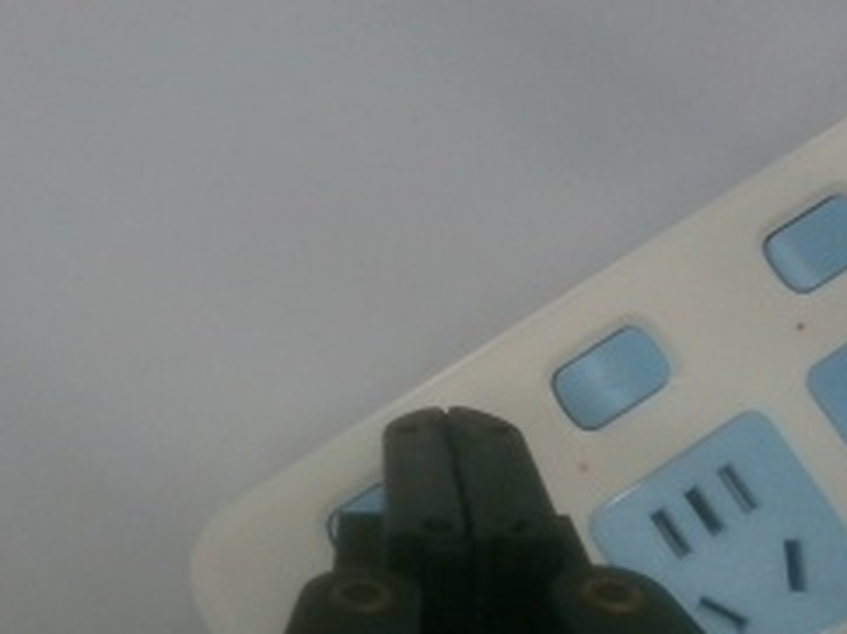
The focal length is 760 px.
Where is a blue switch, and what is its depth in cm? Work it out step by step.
Location: (824, 243)
Opposite edges: (803, 213), (840, 273)
Span in pixels = sqrt((840 - 803)^2 + (273 - 213)^2) = 70 px
Physical span: about 1.2 cm
Depth = focal length * physical span / span in pixels = 760 * 1.2 / 70 = 13.0 cm
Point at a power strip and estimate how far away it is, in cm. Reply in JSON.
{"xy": [806, 397], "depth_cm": 12.0}
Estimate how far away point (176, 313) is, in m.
0.16
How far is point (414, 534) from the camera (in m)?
0.08
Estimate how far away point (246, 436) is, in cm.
15.2
